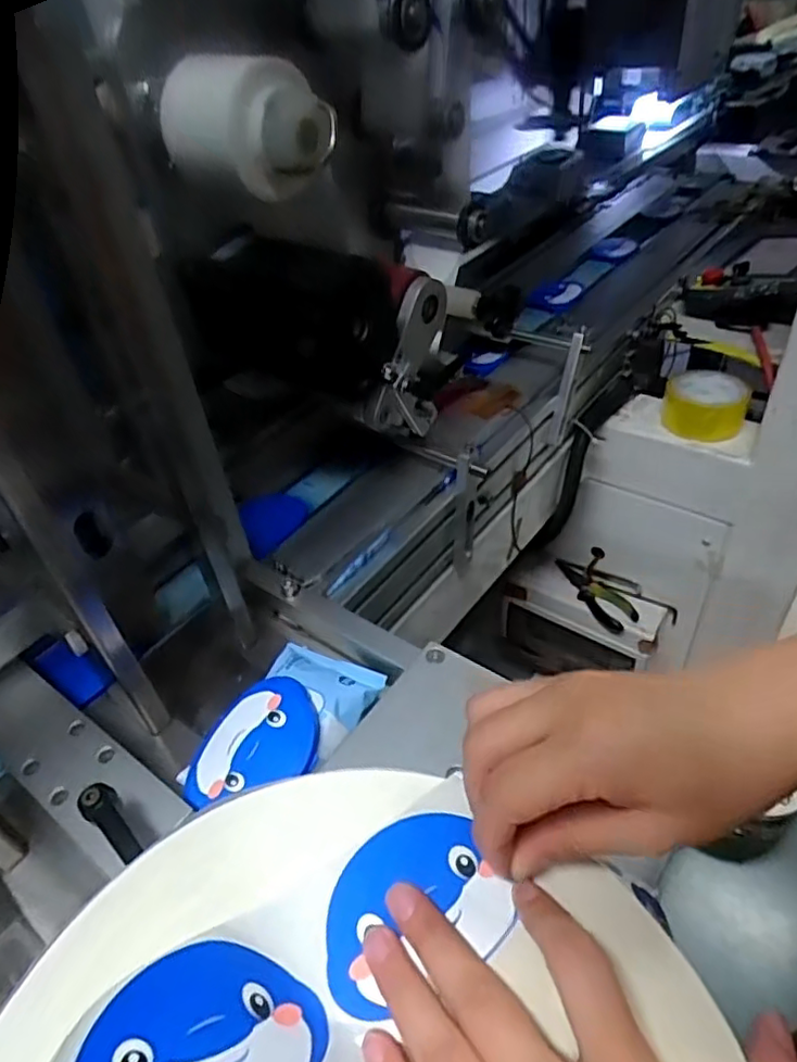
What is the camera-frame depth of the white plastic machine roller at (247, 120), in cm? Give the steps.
Opposite edges: (159, 126), (335, 126)
Physical size across the view: about 11.7 cm
Apparent size = 335 - 159 = 176 px
Focal length: about 660 px
Distance = focal length * physical size / apparent size = 660 * 11.7 / 176 = 43.9 cm
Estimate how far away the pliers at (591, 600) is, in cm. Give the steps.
Opposite edges: (558, 559), (621, 633)
Physical size across the view: about 15.3 cm
Apparent size = sqrt((621 - 558)^2 + (633 - 559)^2) = 97 px
Distance = focal length * physical size / apparent size = 660 * 15.3 / 97 = 104.1 cm
